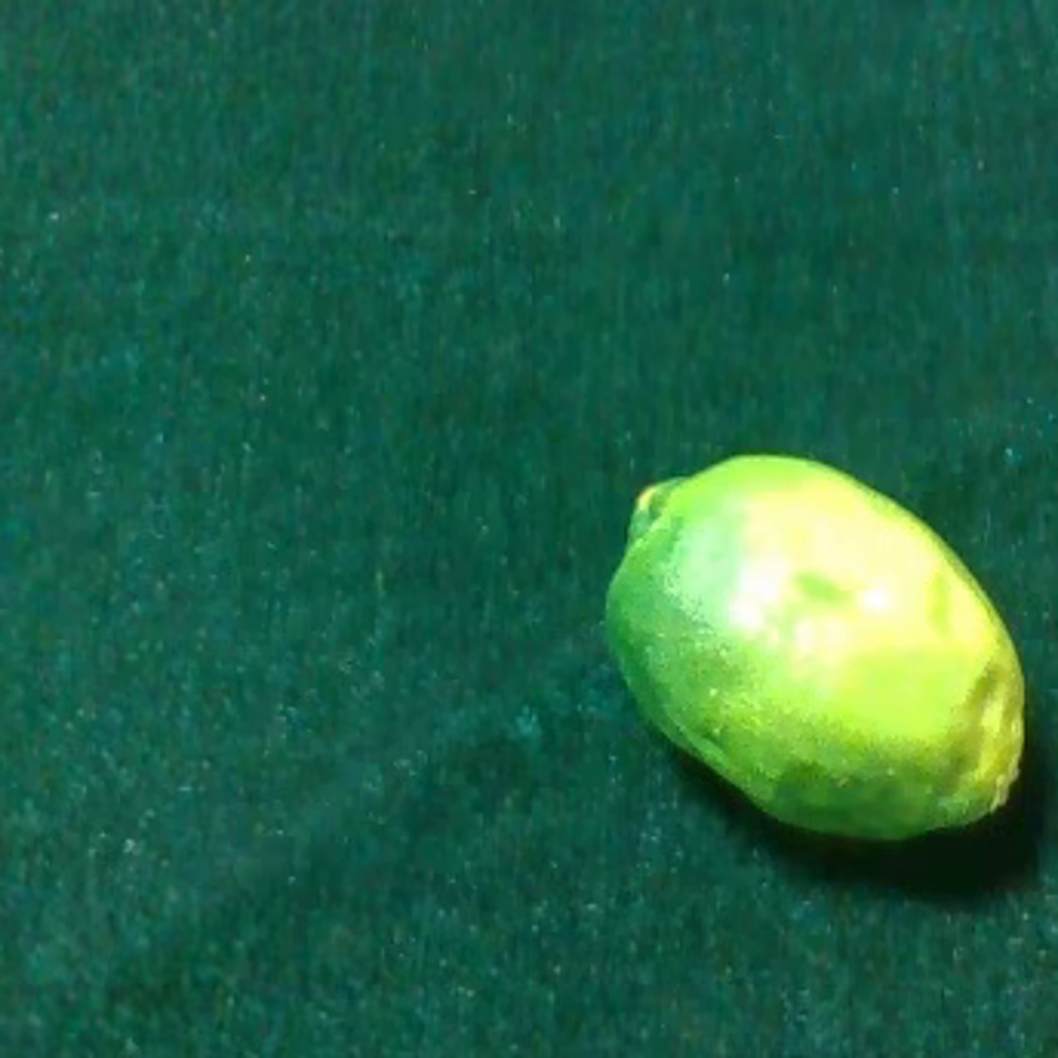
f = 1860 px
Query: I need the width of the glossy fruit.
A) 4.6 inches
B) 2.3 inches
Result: B) 2.3 inches
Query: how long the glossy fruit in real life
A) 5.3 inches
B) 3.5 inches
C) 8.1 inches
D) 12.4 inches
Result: B) 3.5 inches
